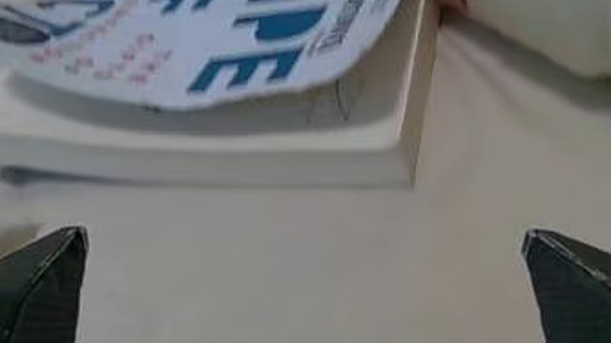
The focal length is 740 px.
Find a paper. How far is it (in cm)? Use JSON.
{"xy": [208, 31], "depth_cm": 31.4}
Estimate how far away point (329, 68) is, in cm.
25.2
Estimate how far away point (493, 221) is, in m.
0.225
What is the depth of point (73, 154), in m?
0.310
